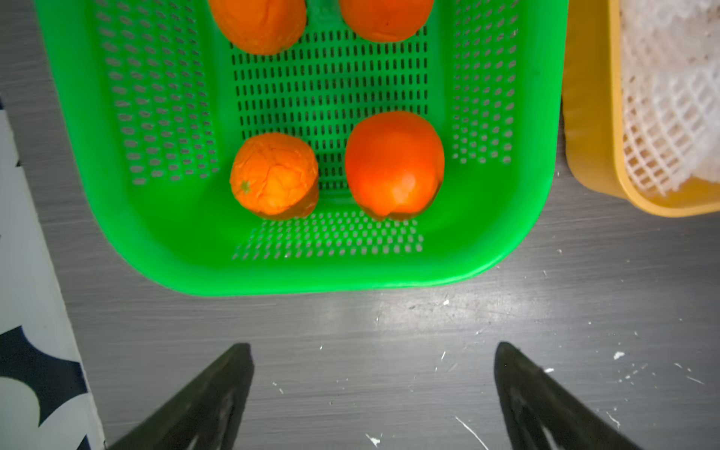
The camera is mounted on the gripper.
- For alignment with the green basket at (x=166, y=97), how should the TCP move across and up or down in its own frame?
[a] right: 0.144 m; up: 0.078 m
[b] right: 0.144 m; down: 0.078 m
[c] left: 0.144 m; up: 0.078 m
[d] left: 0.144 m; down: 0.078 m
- c
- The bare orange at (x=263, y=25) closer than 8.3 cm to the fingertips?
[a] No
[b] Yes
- a
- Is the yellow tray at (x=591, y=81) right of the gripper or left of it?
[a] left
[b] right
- b
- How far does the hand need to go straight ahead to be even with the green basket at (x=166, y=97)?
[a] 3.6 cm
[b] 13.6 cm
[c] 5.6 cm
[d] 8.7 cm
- b
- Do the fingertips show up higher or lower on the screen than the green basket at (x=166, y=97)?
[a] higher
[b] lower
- b
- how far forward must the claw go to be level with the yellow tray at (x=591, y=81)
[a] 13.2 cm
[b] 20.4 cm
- a
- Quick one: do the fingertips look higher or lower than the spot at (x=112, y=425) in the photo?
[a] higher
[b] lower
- a
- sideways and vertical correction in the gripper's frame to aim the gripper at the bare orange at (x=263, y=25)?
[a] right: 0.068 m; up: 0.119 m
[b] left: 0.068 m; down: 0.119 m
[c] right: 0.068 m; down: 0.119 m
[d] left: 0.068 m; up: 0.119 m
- d
